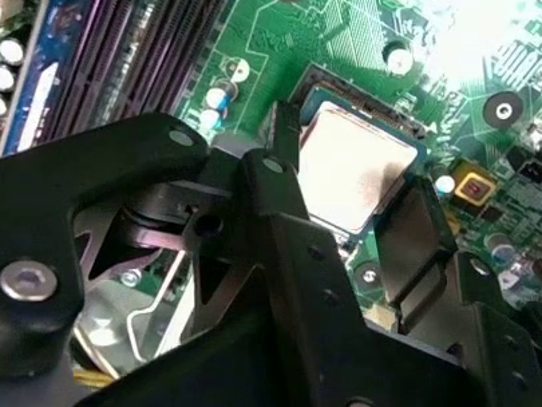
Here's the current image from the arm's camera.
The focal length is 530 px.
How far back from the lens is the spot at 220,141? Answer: 13 cm
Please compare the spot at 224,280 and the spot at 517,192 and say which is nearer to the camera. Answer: the spot at 224,280
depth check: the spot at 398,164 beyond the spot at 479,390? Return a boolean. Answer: true
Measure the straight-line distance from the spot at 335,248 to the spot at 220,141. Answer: 5 cm
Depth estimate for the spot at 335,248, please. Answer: 9 cm
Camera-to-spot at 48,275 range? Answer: 7 cm
